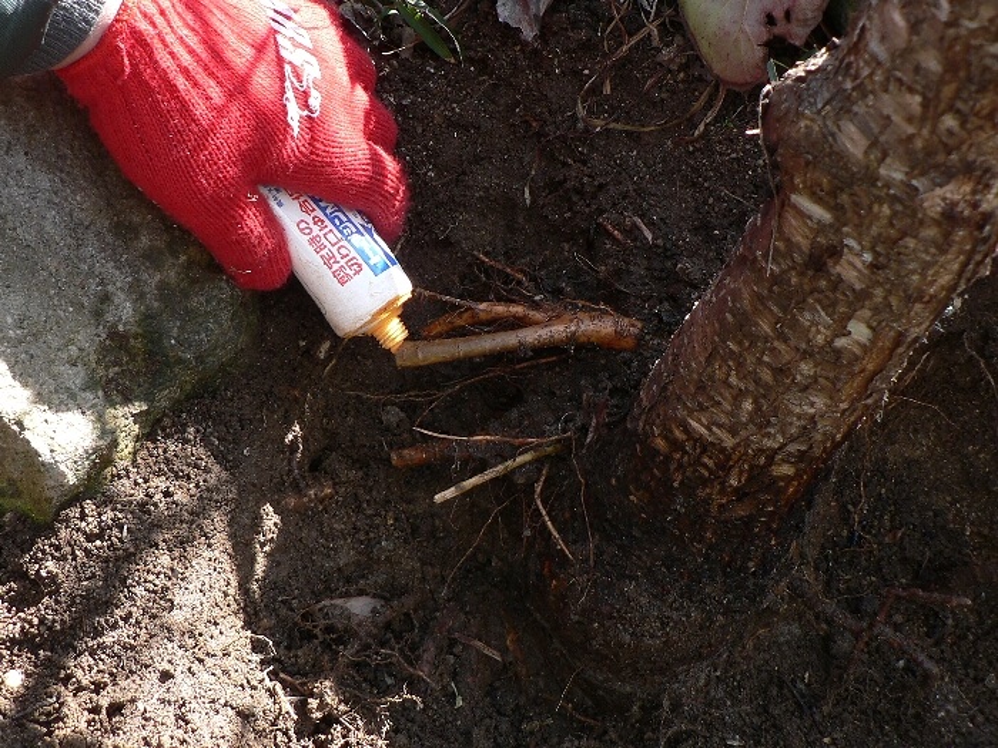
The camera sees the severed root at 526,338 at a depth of 0.565 meters.
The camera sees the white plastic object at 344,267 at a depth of 0.542 meters.
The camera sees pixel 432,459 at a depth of 0.572 meters.
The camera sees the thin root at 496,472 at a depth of 0.551 meters.
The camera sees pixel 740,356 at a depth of 0.465 meters.
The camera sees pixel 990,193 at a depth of 0.392 meters.
